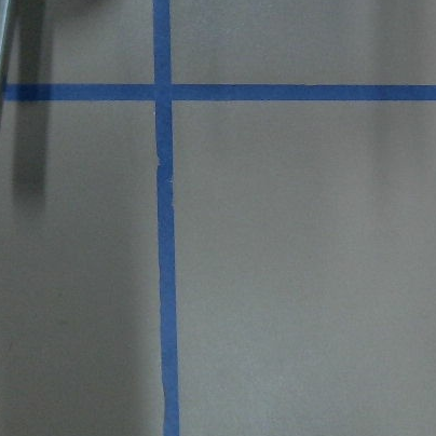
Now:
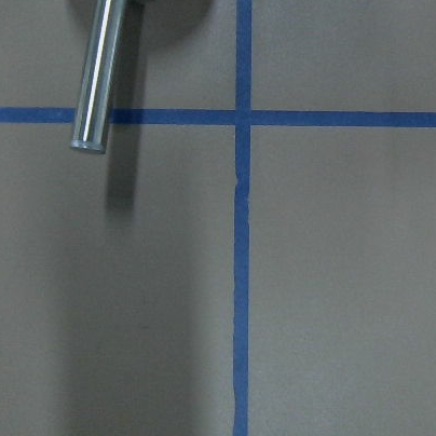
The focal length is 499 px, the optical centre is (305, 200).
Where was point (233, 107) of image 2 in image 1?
[152, 81]
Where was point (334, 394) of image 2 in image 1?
[270, 385]
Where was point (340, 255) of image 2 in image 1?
[273, 238]
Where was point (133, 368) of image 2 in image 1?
[51, 367]
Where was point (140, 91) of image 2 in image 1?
[46, 64]
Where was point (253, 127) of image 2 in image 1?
[174, 103]
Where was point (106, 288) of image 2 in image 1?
[16, 282]
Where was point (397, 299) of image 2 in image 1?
[335, 283]
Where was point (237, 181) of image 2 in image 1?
[159, 162]
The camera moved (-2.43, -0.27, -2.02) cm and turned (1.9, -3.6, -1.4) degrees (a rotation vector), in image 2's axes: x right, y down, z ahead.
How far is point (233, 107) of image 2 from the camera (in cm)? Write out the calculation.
In image 1: (152, 81)
Lens distortion: small
Corrected for the turn = (152, 81) rotated by (-1.9, 3.6, 1.4) degrees = (189, 97)
Disparity in x = 189 - 233 = -44 px
Pixels from centre = 189 - 305 = -116 px
Depth = (focal length * move right - pixels from centre * move ahead) / disparity = (499 * (-2.43) - (-116) * (-2.02)) / (-44) = (-1212.57 - 234.32) / (-44) = -1446.89 / (-44) = 32.9 cm
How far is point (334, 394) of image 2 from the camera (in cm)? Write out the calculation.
In image 1: (270, 385)
Lens distortion: small
Corrected for the turn = (270, 385) rotated by (-1.9, 3.6, 1.4) degrees = (296, 403)
Disparity in x = 296 - 334 = -38 px
Pixels from centre = 296 - 305 = -9 px
Depth = (focal length * move right - pixels from centre * move ahead) / disparity = (499 * (-2.43) - (-9) * (-2.02)) / (-38) = (-1212.57 - 18.18) / (-38) = -1230.75 / (-38) = 32.4 cm
